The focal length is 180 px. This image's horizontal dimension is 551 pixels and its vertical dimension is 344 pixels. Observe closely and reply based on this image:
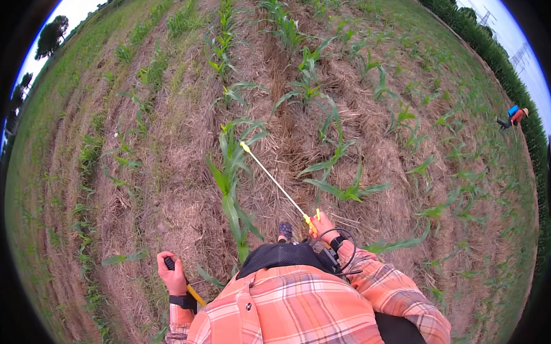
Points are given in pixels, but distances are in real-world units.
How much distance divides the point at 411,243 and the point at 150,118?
2284 millimetres

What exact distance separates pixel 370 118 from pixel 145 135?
2027mm

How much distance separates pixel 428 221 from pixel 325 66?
5.724 ft

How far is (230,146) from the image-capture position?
112.8 cm

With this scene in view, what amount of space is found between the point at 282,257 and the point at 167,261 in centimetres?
27.7

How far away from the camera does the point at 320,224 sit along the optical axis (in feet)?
1.769

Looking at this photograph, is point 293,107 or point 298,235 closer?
point 298,235

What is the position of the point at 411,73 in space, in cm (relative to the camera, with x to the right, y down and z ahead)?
(203.3, -151.5, 190.2)

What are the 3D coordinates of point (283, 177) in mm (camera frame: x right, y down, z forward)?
(60, 38, 1339)

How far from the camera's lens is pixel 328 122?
1.284m

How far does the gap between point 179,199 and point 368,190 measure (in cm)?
123.7

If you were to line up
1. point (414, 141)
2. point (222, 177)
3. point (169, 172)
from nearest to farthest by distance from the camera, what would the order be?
1. point (222, 177)
2. point (169, 172)
3. point (414, 141)

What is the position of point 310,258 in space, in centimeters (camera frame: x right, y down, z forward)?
(7.7, 19.0, 36.9)

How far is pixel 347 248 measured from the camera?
1.421 ft

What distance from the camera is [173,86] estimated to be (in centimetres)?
135.5

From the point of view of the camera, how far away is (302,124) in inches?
55.63

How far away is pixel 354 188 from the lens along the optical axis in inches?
39.63

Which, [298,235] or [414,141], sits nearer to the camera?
[298,235]

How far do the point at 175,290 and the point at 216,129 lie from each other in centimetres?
120.5

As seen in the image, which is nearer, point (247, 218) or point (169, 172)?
point (247, 218)

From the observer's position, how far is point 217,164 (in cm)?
124.7

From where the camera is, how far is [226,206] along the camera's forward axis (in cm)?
78.9

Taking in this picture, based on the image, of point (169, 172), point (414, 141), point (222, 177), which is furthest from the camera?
point (414, 141)
